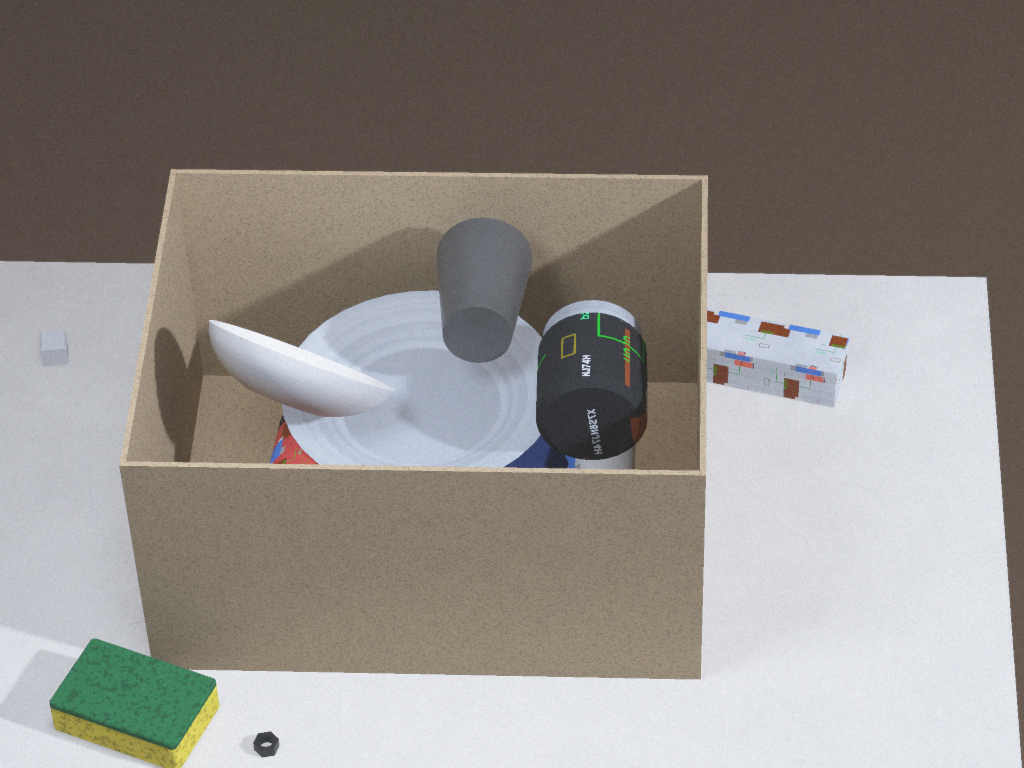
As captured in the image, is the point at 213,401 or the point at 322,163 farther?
the point at 322,163

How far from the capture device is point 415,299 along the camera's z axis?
245.9 centimetres

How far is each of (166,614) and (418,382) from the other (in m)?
0.257

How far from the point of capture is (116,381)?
259.0 cm

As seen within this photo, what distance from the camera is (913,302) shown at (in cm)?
262.8

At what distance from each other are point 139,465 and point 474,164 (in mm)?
1719

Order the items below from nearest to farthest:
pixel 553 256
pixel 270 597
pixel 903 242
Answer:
1. pixel 270 597
2. pixel 553 256
3. pixel 903 242

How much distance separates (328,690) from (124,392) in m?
0.350

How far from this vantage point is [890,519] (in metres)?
2.468

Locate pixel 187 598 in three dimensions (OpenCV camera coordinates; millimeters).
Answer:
(-231, 153, 2326)

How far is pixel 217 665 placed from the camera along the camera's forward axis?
7.805ft

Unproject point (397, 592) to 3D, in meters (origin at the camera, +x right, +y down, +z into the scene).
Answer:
(-0.081, 0.148, 2.310)

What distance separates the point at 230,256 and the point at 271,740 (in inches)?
15.31

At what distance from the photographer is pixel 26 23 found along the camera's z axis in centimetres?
410.7

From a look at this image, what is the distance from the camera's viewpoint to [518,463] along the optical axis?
7.856ft

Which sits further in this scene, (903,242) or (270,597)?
(903,242)

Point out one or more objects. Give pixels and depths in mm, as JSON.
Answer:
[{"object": "cube", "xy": [54, 348], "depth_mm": 2589}, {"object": "cup", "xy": [481, 286], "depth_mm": 2358}]

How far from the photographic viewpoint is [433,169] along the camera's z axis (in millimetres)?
3898
